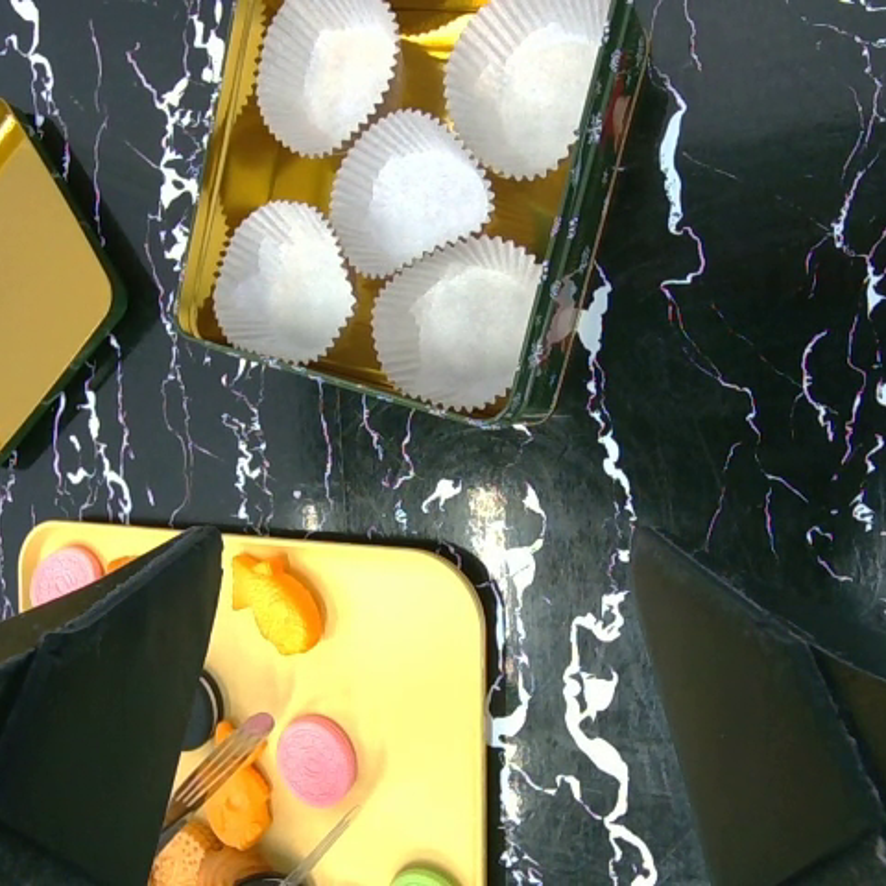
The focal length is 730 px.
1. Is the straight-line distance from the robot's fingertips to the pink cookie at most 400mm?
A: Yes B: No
A
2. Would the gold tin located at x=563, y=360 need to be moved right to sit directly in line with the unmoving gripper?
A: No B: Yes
A
